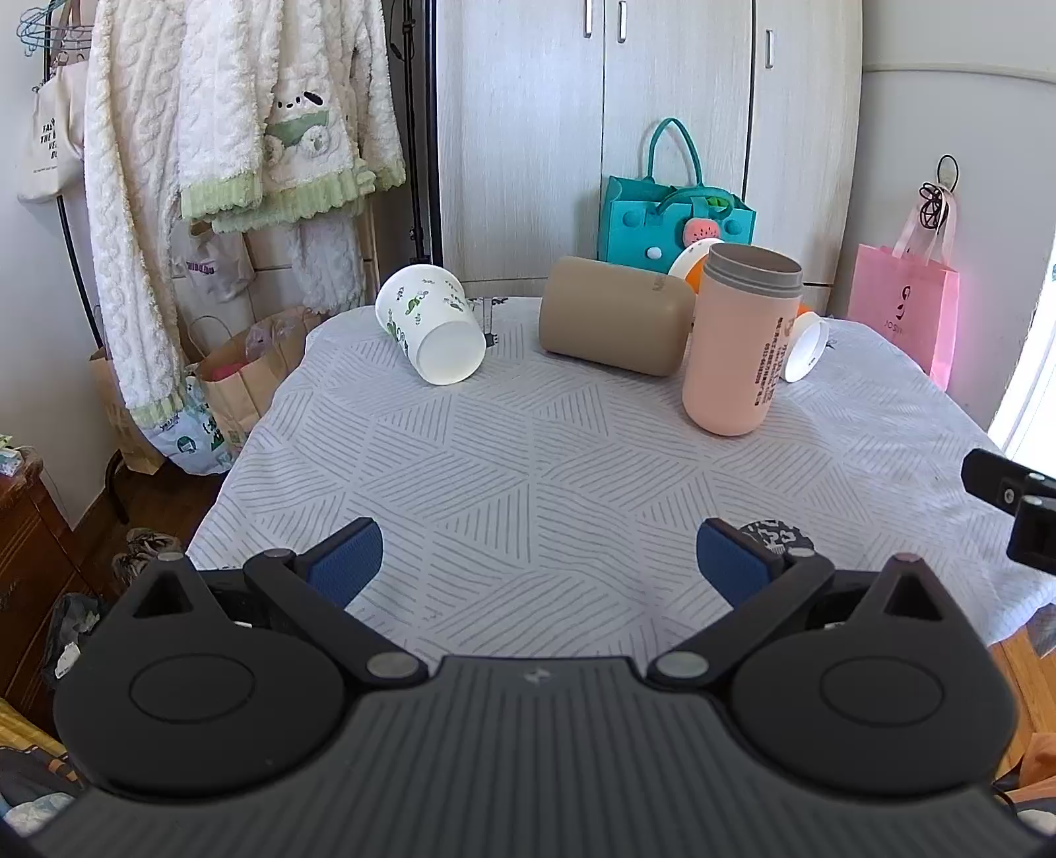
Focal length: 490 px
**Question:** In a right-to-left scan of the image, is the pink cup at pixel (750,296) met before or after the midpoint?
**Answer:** before

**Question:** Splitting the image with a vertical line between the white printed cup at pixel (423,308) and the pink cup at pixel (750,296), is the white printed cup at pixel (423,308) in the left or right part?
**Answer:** left

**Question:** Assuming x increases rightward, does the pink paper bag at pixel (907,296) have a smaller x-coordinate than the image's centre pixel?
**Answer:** no

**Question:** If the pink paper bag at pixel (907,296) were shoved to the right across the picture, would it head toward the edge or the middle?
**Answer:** the edge

